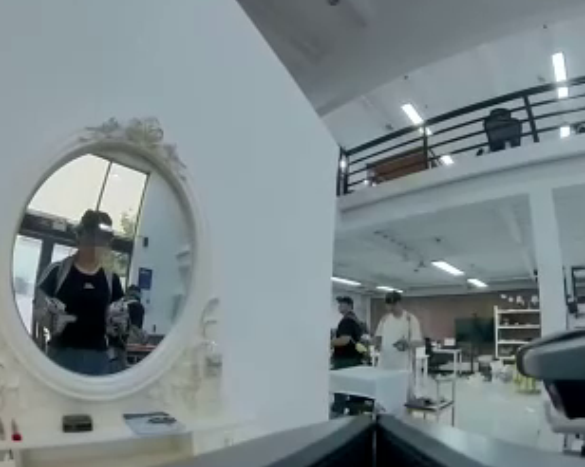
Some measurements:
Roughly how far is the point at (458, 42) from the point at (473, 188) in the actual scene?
2.66 m.
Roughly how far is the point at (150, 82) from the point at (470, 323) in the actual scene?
5.20 m.
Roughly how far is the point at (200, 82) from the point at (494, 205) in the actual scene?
2.95 m.
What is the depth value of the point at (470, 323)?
4.15 m.
